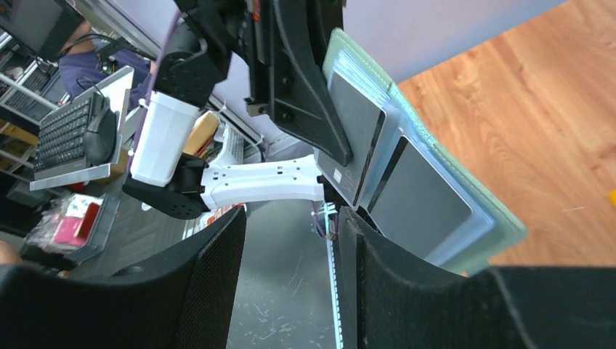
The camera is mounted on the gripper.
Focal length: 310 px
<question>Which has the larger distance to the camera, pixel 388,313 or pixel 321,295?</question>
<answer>pixel 321,295</answer>
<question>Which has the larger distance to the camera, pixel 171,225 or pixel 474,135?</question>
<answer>pixel 171,225</answer>
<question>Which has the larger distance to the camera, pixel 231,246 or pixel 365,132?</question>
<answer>pixel 365,132</answer>
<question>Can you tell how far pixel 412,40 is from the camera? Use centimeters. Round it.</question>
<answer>66 centimeters</answer>
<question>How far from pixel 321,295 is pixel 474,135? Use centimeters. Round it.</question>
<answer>39 centimeters</answer>
